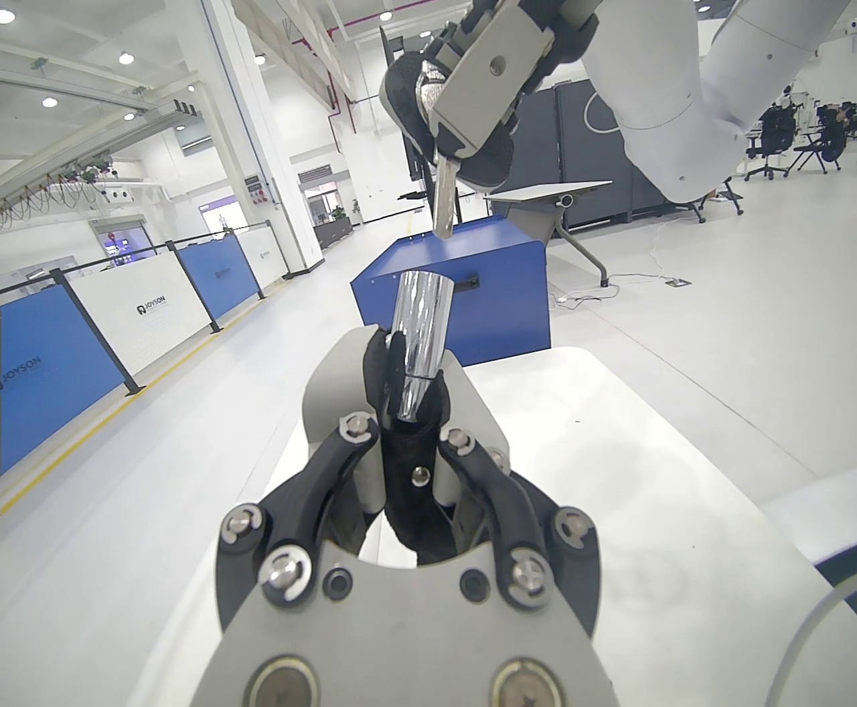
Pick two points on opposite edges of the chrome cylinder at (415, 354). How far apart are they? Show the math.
Physical size ≈ 5.3 cm
Endpoints: (405, 421), (428, 272)
Size in the image = √((428 − 405)² + (421 − 272)²) = 151 px
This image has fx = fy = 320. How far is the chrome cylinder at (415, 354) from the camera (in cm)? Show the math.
Distance = focal length × physical size ÷ size in the image = 320 × 5.3 ÷ 151 = 11.2 cm
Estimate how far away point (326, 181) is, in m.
6.607
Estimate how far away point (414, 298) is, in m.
0.117
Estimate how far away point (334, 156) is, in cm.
647.4
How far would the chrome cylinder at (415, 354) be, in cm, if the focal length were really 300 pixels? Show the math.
Distance = focal length × physical size ÷ size in the image = 300 × 5.3 ÷ 151 = 10.5 cm
